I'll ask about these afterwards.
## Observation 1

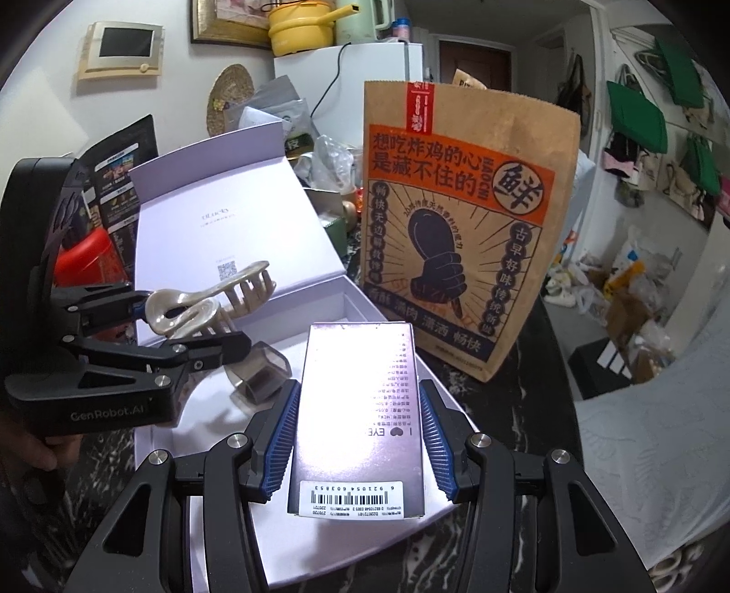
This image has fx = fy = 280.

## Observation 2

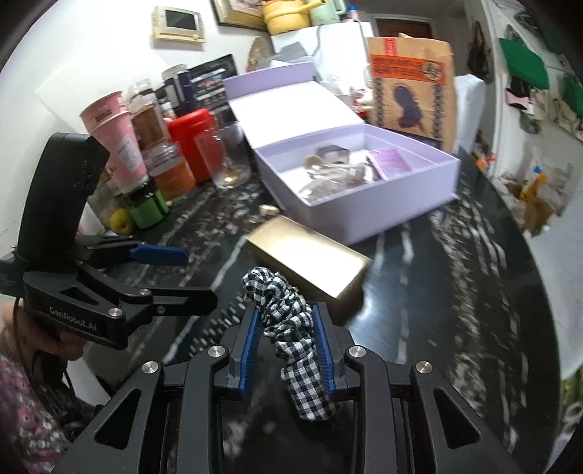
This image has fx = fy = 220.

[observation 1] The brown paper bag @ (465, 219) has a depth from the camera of 17.7 cm.
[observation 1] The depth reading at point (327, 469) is 9.1 cm.
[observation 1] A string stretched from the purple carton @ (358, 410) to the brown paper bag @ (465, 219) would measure 14.5 cm.
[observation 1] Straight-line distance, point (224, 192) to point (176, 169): 8.6 cm.
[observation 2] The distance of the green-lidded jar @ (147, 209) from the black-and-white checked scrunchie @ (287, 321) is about 34.4 cm.
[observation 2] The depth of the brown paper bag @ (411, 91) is 26.3 cm.
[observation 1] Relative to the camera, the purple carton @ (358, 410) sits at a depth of 10.6 cm.
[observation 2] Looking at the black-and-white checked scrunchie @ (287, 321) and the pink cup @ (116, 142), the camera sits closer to the black-and-white checked scrunchie.
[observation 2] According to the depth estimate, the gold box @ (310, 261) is 16.5 cm from the camera.
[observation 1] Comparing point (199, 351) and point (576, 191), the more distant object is point (576, 191).
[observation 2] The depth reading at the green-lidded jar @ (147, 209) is 33.1 cm.
